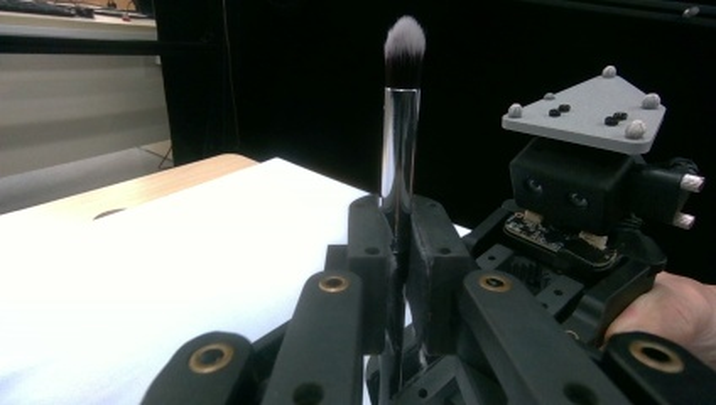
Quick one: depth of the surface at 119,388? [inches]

8.8 inches

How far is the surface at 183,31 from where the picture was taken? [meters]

1.161 meters

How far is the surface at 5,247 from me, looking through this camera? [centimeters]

31.9 centimeters

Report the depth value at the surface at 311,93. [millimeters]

1272 millimeters

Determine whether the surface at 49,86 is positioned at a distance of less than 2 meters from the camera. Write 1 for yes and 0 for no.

1

